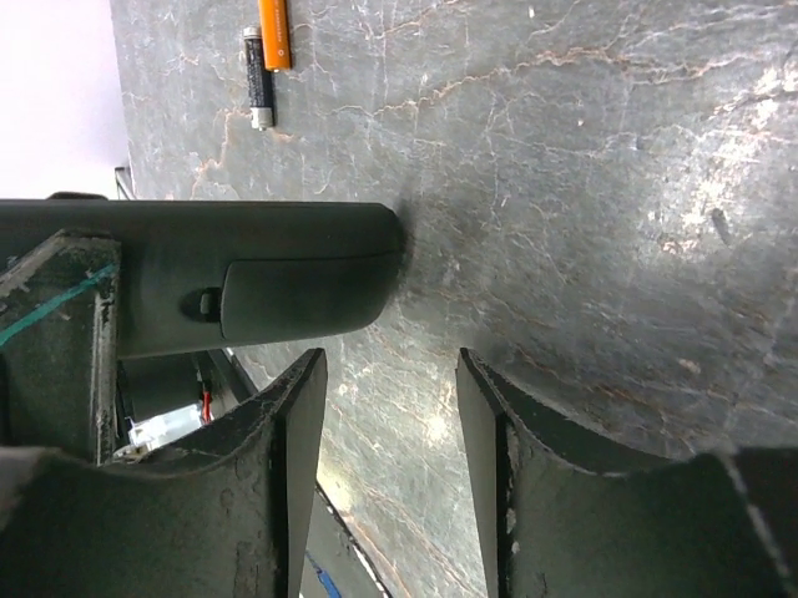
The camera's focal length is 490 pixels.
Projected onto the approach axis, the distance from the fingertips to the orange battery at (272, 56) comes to 12.3 centimetres.
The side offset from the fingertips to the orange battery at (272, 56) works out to 4.7 centimetres to the left.
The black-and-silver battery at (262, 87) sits 21.9 centimetres from the camera.
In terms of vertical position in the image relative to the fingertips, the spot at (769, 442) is further down.
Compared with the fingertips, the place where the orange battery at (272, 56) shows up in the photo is higher.
